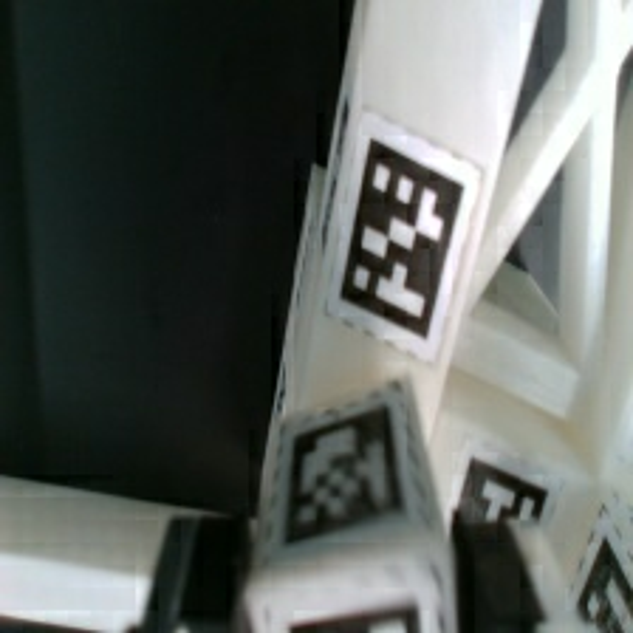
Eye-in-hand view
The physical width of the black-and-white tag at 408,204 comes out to 0.025 metres.
